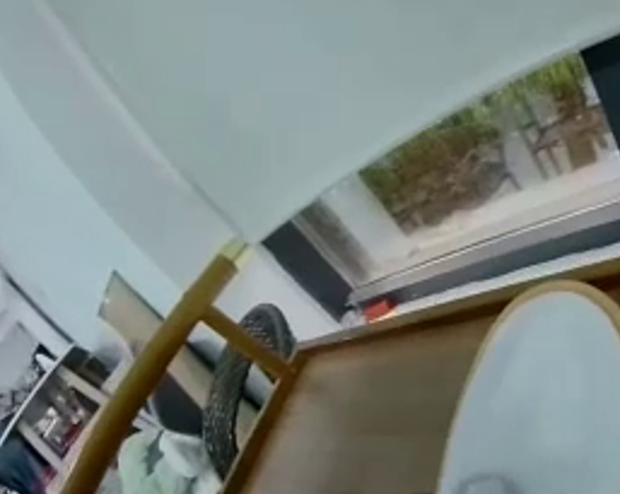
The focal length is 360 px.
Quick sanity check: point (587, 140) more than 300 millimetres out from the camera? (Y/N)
Y
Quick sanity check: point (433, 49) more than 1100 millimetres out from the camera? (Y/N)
N
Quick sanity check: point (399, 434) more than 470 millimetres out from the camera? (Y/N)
N
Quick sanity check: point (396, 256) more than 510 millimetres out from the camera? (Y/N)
Y
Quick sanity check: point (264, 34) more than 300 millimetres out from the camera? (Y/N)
Y
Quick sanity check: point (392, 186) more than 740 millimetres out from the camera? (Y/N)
Y
